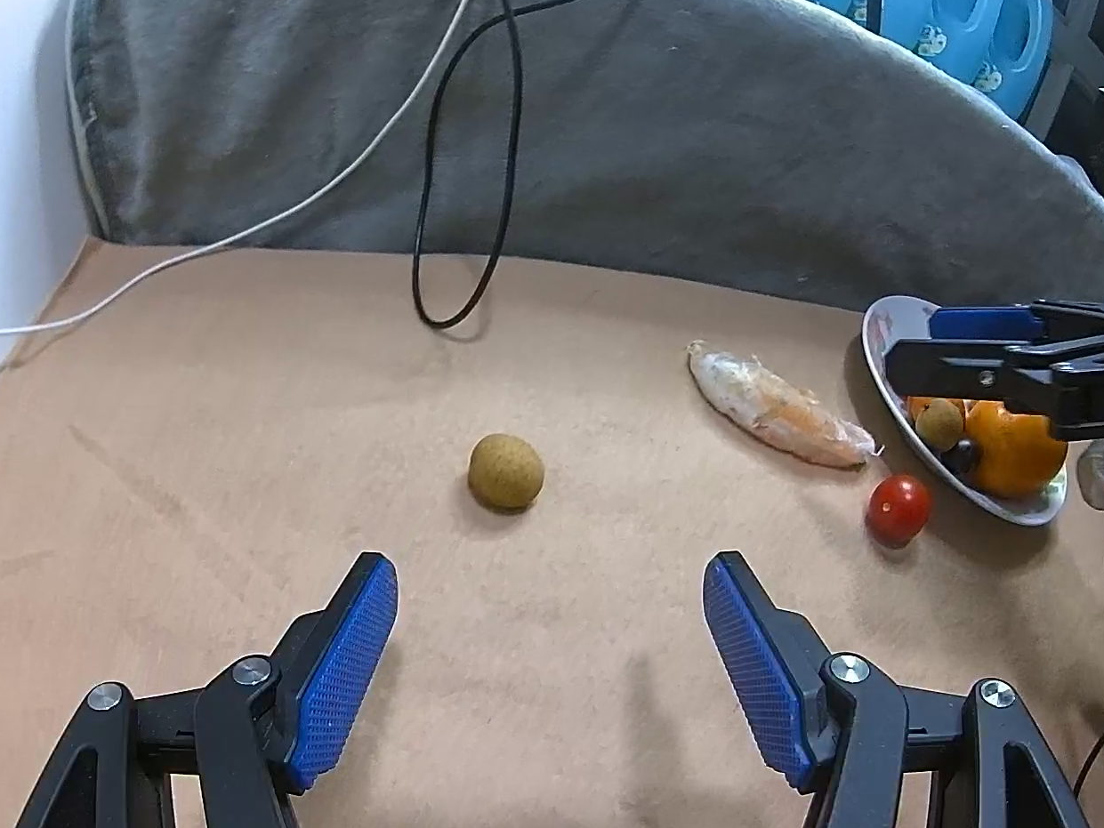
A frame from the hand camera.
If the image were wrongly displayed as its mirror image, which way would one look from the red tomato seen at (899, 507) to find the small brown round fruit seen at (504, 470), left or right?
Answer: right
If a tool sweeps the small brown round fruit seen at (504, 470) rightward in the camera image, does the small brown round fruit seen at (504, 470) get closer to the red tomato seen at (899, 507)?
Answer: yes
